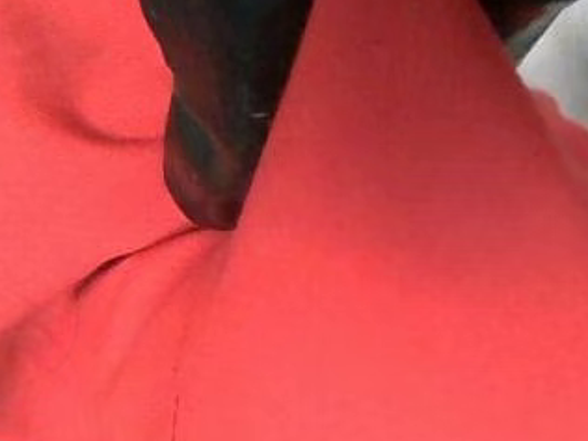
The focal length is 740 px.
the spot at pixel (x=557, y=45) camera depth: 58.2 cm
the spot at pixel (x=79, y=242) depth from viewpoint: 10.4 cm
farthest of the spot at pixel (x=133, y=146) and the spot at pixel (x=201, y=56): The spot at pixel (x=133, y=146)
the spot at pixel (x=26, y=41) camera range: 10.3 cm
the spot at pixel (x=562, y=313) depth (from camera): 6.6 cm
